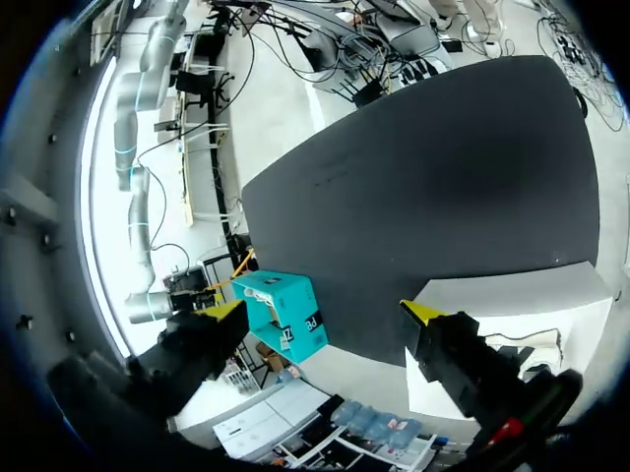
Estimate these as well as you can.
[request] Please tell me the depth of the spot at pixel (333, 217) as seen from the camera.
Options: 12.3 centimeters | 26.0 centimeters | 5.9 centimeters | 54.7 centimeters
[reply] 54.7 centimeters
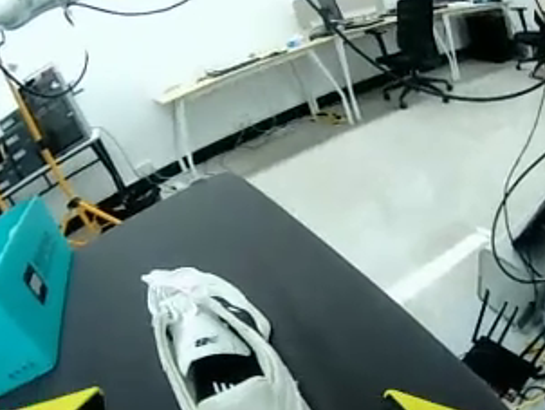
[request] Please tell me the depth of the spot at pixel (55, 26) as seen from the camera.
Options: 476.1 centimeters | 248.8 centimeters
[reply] 248.8 centimeters
